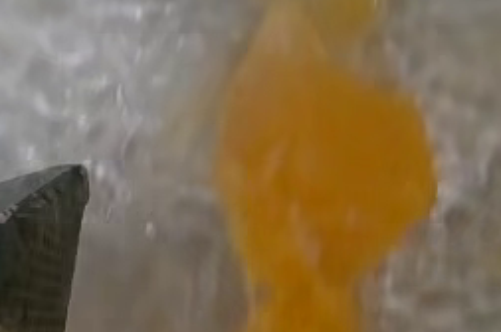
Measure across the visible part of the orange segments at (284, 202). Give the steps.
Physical size ≈ 2.8 cm
Edges: (216, 170), (388, 252)
Size in the image = √((388 - 216)² + (252 - 170)²) = 191 px
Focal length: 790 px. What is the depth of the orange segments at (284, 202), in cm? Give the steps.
Depth = focal length × physical size / size in the image = 790 × 2.8 / 191 = 11.6 cm
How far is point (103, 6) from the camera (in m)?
0.127
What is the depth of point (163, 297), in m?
0.115
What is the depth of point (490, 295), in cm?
10.8
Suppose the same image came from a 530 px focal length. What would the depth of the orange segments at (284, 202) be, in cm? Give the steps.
Depth = focal length × physical size / size in the image = 530 × 2.8 / 191 = 7.8 cm
